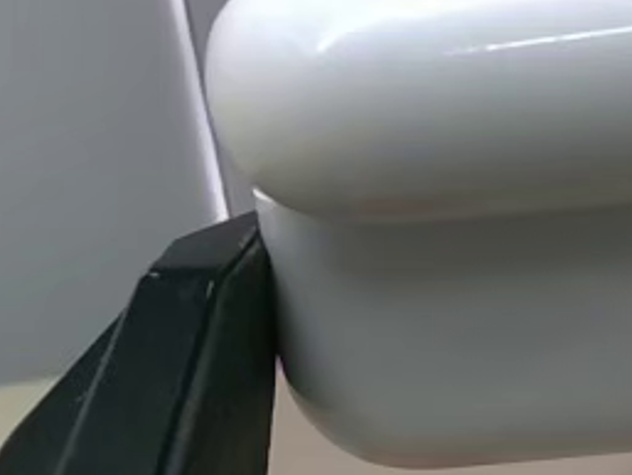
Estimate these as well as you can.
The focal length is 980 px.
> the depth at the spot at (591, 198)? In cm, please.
Approximately 7.6 centimetres.
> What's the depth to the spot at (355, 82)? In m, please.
It's roughly 0.072 metres from the lens.
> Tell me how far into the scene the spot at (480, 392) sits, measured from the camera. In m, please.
It's roughly 0.089 metres from the lens.
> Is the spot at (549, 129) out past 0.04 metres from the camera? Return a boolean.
True
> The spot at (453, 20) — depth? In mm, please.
It's 71 millimetres away.
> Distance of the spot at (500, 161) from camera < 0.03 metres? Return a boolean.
False
